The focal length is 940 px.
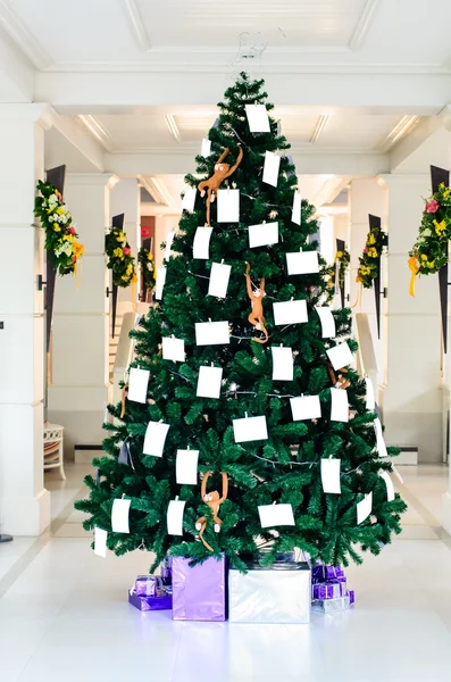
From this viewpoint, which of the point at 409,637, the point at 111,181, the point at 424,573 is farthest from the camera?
the point at 111,181

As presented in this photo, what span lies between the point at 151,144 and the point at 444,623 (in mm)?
5494

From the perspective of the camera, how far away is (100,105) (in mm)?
5812

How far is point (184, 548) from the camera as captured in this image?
13.1 ft

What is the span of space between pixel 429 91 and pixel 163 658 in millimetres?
3797

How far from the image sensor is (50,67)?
5734mm

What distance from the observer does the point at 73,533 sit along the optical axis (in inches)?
233

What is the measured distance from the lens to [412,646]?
12.7ft

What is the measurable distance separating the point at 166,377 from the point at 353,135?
444 centimetres

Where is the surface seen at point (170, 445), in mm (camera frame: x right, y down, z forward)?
(-242, 461, 4156)

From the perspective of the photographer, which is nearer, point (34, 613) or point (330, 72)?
point (34, 613)

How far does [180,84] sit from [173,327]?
2.18 metres

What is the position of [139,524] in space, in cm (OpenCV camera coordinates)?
(-38, 80, 411)

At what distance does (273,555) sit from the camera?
3.95 m

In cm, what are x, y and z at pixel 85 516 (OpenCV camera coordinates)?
(-96, 120, 642)

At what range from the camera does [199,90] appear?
18.9 ft

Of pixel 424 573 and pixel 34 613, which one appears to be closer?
pixel 34 613

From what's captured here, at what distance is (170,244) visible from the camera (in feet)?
14.1

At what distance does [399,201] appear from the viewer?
868 centimetres

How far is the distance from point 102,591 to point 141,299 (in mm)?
7819

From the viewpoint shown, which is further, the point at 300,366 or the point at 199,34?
the point at 199,34

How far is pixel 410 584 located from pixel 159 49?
3309 millimetres

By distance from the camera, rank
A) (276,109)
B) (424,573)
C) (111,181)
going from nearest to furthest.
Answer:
(424,573)
(276,109)
(111,181)
